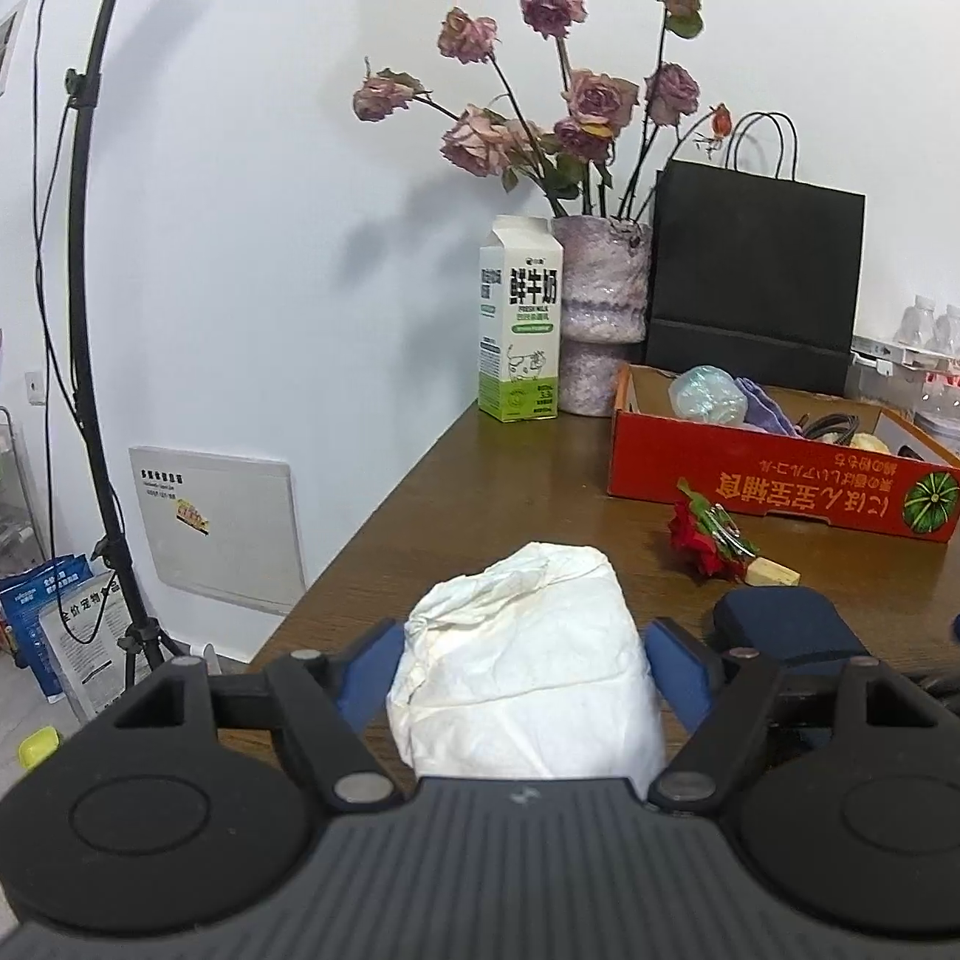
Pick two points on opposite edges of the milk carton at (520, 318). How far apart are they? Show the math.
Physical span ≈ 9.0 cm
Opposite edges: (479, 317), (559, 320)
Span in the image = √((559 - 479)² + (320 - 317)²) = 80 px
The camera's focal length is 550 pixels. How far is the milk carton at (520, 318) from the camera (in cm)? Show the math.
Depth = focal length × physical span / span in the image = 550 × 9.0 / 80 = 61.9 cm
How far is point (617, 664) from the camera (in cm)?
12.8
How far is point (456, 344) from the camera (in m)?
0.764
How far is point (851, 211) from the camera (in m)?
0.499
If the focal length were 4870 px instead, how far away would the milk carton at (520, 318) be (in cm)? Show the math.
Depth = focal length × physical span / span in the image = 4870 × 9.0 / 80 = 547.9 cm
